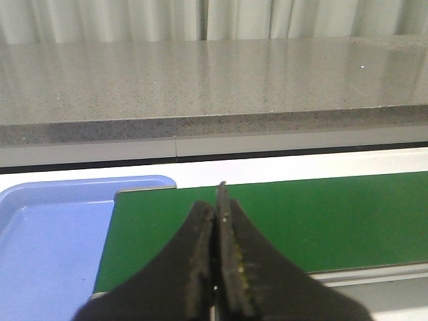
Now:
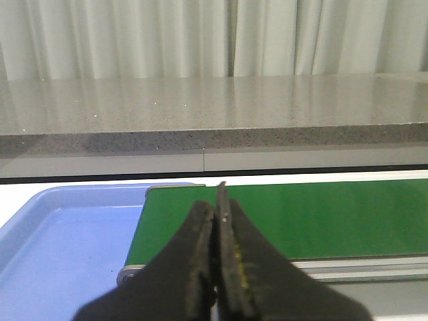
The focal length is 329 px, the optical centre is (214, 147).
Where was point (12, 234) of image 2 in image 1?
out of view
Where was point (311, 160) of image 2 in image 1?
[283, 144]
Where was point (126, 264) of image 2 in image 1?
[94, 289]
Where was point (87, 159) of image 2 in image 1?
[52, 149]
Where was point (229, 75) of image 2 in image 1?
[202, 38]
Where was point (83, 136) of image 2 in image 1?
[45, 126]
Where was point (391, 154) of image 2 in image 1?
[360, 136]
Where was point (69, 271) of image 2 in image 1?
[39, 281]
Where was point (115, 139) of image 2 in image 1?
[80, 128]
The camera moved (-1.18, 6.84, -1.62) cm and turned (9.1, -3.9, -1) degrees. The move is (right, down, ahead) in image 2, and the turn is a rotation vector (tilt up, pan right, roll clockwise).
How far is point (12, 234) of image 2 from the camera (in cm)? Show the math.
In image 1: out of view, so can't triangulate
Depth by eye ≈ 41.7 cm
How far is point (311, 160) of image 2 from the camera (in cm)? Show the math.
In image 1: (283, 144)
Lens distortion: small
Corrected for the turn = (283, 144) rotated by (-9.1, 3.9, 1) degrees = (307, 198)
Disparity in y = 198 - 160 = 38 px
Pixels from centre = 198 - 147 = 51 px
Depth = (focal length * move down - pixels from centre * move ahead) / disparity = (329 * 6.84 - 51 * (-1.62)) / 38 = (2250.36 - (-82.62)) / 38 = 2332.98 / 38 = 61.4 cm
